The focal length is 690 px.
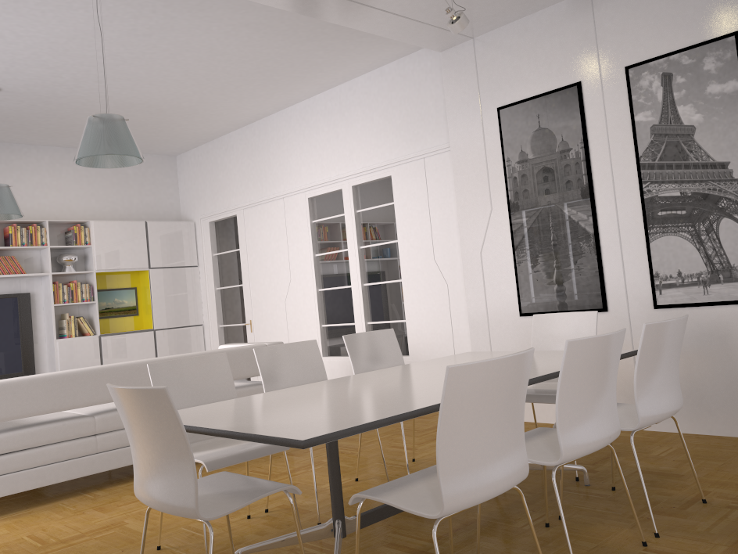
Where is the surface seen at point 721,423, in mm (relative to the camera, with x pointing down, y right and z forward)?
(988, 2378, 4718)

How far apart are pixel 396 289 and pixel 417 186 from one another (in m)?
1.09

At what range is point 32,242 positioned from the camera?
8.38 meters

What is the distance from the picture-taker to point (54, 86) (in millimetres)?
6708

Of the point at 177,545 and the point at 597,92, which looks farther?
the point at 597,92

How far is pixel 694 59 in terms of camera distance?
468 centimetres

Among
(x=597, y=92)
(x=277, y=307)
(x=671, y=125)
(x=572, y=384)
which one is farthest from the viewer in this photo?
(x=277, y=307)

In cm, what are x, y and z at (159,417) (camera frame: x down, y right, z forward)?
(49, -72, 241)

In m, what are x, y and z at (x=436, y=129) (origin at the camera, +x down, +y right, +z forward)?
(-1.41, 0.65, 6.58)

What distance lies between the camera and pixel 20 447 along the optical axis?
14.9 feet

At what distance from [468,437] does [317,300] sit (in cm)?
582

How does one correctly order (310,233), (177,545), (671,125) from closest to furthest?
(177,545) → (671,125) → (310,233)

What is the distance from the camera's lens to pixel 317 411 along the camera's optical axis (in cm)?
281

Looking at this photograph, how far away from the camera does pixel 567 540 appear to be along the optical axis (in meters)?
2.63

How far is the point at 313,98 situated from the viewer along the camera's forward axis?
309 inches

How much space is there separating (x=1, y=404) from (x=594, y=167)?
4.47 meters

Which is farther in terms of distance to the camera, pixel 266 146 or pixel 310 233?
pixel 266 146

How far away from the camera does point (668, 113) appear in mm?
4832

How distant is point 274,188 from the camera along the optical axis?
334 inches

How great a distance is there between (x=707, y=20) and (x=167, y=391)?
429 centimetres

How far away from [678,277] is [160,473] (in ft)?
12.5

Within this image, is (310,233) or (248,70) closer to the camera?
(248,70)

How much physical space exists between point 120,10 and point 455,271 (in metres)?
3.58
